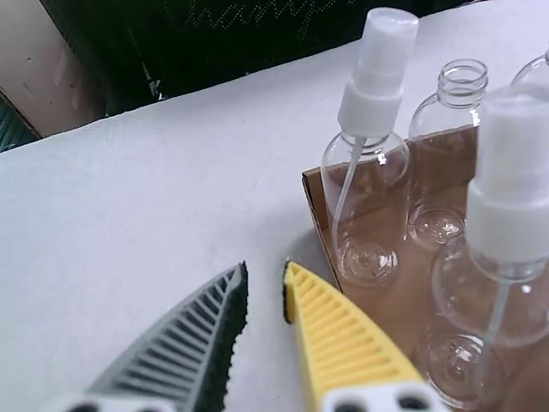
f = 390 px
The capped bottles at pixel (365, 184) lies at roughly 16.5 centimetres from the camera.
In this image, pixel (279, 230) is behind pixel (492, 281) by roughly 15.9 centimetres.
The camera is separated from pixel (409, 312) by 21.4 centimetres.
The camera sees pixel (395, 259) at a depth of 23.3 centimetres.
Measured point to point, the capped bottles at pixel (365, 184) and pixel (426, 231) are 9.8 centimetres apart.
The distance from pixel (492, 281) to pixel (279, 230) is 17.0 centimetres.
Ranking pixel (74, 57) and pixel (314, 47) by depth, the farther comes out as pixel (74, 57).
